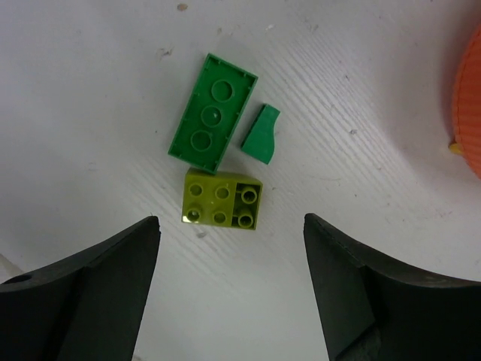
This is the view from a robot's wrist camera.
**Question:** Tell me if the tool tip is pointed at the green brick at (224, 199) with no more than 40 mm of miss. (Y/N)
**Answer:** Y

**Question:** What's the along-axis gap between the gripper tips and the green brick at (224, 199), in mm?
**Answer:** 26 mm

